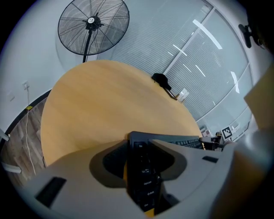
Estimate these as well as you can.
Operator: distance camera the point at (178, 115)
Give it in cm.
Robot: 34.2
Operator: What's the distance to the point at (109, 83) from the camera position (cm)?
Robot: 20.1
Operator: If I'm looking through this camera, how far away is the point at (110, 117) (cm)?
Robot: 12.7
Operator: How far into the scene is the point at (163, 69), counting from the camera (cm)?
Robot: 74.2
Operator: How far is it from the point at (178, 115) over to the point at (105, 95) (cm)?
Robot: 37.6
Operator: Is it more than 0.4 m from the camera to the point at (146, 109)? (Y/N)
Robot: N.
